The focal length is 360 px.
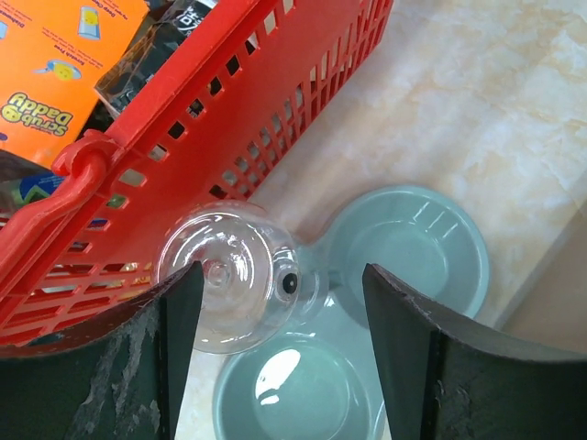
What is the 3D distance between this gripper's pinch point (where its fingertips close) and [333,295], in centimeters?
16.4

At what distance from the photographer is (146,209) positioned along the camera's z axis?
213mm

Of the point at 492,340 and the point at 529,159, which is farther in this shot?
the point at 529,159

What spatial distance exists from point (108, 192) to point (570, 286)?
315mm

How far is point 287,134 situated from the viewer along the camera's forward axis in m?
0.331

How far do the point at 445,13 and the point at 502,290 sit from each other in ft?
0.989

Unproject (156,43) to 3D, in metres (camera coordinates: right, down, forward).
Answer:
(-0.094, -0.123, 0.245)

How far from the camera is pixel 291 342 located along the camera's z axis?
30.3cm

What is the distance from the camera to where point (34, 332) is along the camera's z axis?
201mm

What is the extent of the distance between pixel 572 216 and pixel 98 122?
1.422 ft

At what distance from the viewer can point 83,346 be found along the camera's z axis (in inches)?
2.53

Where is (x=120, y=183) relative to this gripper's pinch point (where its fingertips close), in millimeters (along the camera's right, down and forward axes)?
(-83, -40, 30)

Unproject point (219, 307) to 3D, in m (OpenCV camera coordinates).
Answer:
(-0.030, 0.034, 0.146)

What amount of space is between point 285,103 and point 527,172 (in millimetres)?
246

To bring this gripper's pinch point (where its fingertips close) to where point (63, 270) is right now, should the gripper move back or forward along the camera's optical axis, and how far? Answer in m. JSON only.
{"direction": "forward", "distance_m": 0.039}

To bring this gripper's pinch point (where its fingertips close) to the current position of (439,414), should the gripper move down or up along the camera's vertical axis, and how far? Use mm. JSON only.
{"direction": "down", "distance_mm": 21}

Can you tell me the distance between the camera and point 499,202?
1.132 feet

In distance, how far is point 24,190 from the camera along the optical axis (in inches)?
11.52

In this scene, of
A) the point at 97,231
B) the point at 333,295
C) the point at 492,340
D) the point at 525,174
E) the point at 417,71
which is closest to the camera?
the point at 492,340

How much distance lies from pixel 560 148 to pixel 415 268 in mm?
186

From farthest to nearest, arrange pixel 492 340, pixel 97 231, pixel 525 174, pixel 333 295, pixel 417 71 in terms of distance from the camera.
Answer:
pixel 417 71
pixel 525 174
pixel 333 295
pixel 97 231
pixel 492 340

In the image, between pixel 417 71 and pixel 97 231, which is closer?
pixel 97 231

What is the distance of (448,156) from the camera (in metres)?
0.361

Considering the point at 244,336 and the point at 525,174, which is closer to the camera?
the point at 244,336

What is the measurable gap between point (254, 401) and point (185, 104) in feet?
0.931

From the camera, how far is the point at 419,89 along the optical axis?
379 mm

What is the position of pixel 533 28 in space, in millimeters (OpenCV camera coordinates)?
(252, -204, 373)
